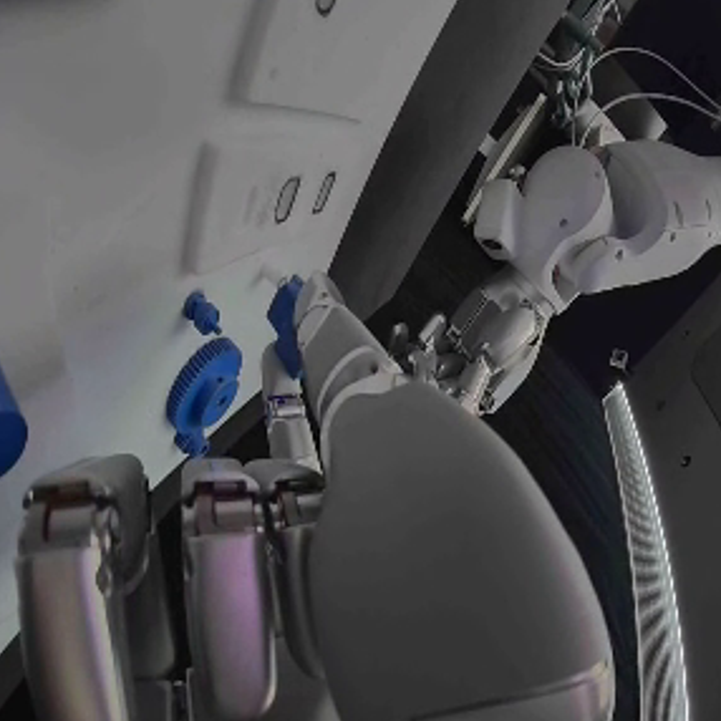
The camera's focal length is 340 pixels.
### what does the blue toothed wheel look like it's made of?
Plastic, by the look of it

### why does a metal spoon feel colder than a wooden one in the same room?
Metal conducts heat away from your hand faster than wood does.

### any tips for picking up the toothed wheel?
Grip it gently by the raised hub or rim

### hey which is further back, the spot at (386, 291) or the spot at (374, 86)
The spot at (386, 291)

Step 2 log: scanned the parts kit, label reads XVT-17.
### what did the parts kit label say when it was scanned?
The label on the parts kit read XVT-17.

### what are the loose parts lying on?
They're on a flat white tabletop.

